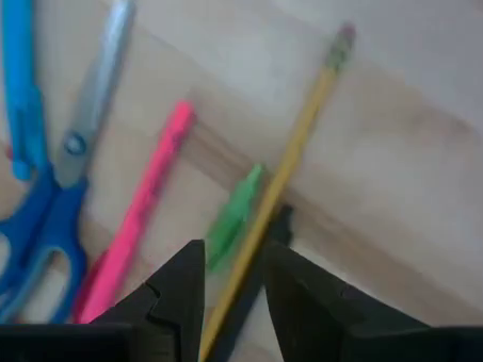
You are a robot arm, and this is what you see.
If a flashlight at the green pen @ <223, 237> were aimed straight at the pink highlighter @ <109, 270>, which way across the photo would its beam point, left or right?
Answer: Left
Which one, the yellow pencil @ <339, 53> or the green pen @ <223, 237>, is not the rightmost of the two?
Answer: The green pen
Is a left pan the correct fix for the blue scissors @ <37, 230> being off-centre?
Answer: Yes
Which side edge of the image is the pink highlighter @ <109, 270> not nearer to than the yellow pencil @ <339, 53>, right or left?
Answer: Right
